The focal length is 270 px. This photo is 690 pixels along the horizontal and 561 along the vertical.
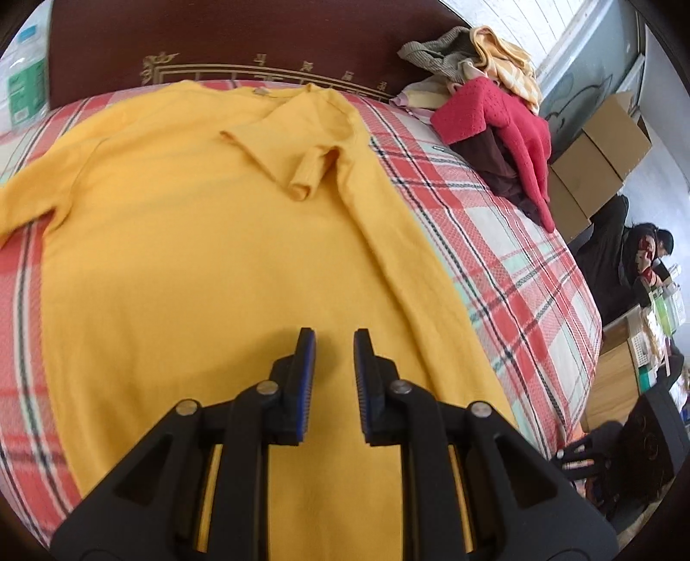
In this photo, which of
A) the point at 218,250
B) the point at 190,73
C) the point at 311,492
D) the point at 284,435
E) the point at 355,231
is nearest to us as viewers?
the point at 284,435

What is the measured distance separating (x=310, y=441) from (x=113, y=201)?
18.9cm

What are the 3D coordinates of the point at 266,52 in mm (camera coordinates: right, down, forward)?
(-95, -309, 265)

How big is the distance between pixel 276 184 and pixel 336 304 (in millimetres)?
96

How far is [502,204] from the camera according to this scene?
388 millimetres

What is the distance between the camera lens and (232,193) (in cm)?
16.2

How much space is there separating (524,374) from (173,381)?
0.291 metres

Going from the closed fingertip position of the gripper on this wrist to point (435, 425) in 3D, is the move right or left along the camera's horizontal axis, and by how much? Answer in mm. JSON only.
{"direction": "right", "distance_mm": 27}

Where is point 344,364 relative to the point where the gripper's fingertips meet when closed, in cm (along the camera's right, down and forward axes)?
(0.5, 1.5, 1.2)

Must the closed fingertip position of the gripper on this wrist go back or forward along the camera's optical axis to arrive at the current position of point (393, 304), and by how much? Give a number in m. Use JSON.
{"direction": "forward", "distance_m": 0.046}

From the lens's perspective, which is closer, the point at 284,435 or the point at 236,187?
the point at 284,435

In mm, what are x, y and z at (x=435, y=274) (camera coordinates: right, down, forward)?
(79, 0, 200)

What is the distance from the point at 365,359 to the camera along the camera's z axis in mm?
94

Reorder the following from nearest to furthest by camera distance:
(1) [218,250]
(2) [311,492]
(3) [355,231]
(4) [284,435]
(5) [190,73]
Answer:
(4) [284,435], (2) [311,492], (1) [218,250], (3) [355,231], (5) [190,73]

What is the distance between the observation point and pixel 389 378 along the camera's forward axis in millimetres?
85

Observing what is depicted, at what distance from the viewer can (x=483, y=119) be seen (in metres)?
0.306

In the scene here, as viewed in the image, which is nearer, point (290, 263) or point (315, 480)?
point (315, 480)

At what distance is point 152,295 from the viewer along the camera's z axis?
116mm

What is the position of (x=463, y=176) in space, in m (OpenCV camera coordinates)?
(0.199, -0.152, 0.360)

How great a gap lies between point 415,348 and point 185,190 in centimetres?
18.4

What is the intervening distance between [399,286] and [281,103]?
22.8cm

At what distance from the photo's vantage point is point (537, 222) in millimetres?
442

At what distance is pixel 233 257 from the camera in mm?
145

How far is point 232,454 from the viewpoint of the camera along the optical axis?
0.164 feet

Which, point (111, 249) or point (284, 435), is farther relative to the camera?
point (111, 249)

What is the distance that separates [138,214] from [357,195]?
0.160 metres

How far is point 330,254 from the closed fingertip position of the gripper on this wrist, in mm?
68
